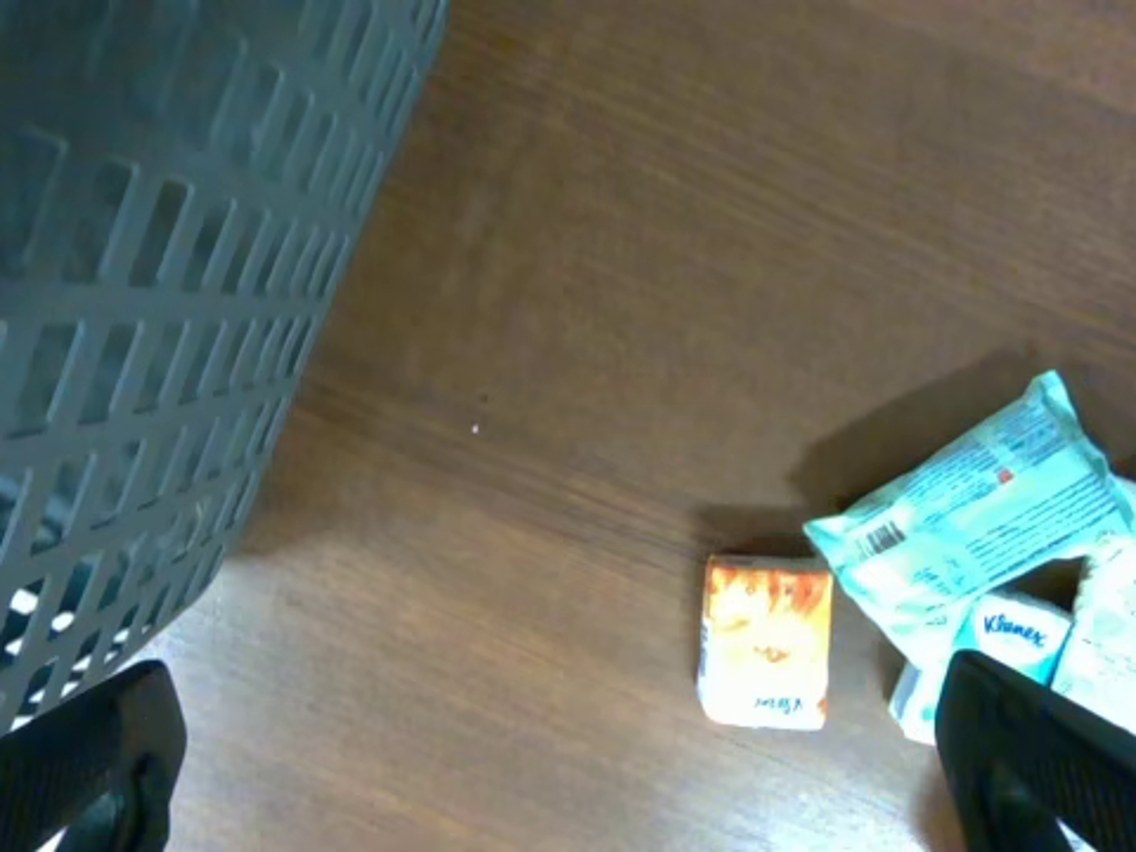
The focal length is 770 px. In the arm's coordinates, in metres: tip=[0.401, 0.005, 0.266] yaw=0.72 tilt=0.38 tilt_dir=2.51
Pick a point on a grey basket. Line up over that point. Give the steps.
Grey basket: at (107, 157)
Spot straight below the gripper: (615, 450)
Gap right in the picture ~ -0.100 m
Gap up in the picture ~ 0.083 m
Picture right, in the arm's axes = (cos(yaw), sin(yaw)) = (cos(0.72), sin(0.72)) = (0.752, 0.659)
Picture up, in the arm's axes = (-sin(yaw), cos(yaw)) = (-0.659, 0.752)
Move = gap right * picture right + gap up * picture up = -0.100 * (0.752, 0.659) + 0.083 * (-0.659, 0.752) = (-0.130, -0.003) m
Target = tip + move = (0.401, 0.005) + (-0.130, -0.003) = (0.271, 0.002) m
Distance to move = sqrt((-0.130)**2 + (-0.003)**2) = 0.130 m
Already lined up (within 0.02 m)? 0.130 >= 0.02, so no
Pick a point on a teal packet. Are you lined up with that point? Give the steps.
Teal packet: at (1014, 500)
Spot straight below the gripper: (615, 450)
Gap right in the picture ~ 0.167 m
Gap up in the picture ~ -0.012 m
Picture right, in the arm's axes = (cos(yaw), sin(yaw)) = (cos(0.72), sin(0.72)) = (0.752, 0.659)
Picture up, in the arm's axes = (-sin(yaw), cos(yaw)) = (-0.659, 0.752)
Move = gap right * picture right + gap up * picture up = 0.167 * (0.752, 0.659) + (-0.012) * (-0.659, 0.752) = (0.133, 0.101) m
Target = tip + move = (0.401, 0.005) + (0.133, 0.101) = (0.534, 0.106) m
Distance to move = sqrt(0.133**2 + 0.101**2) = 0.167 m
Lined up (within 0.02 m)? 0.167 >= 0.02, so no
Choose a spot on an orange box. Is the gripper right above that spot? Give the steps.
Orange box: at (765, 616)
Spot straight below the gripper: (615, 450)
Gap right in the picture ~ 0.069 m
Gap up in the picture ~ -0.070 m
Picture right, in the arm's axes = (cos(yaw), sin(yaw)) = (cos(0.72), sin(0.72)) = (0.752, 0.659)
Picture up, in the arm's axes = (-sin(yaw), cos(yaw)) = (-0.659, 0.752)
Move = gap right * picture right + gap up * picture up = 0.069 * (0.752, 0.659) + (-0.070) * (-0.659, 0.752) = (0.098, -0.007) m
Target = tip + move = (0.401, 0.005) + (0.098, -0.007) = (0.499, -0.002) m
Distance to move = sqrt(0.098**2 + (-0.007)**2) = 0.098 m
Lined up (within 0.02 m)? 0.098 >= 0.02, so no
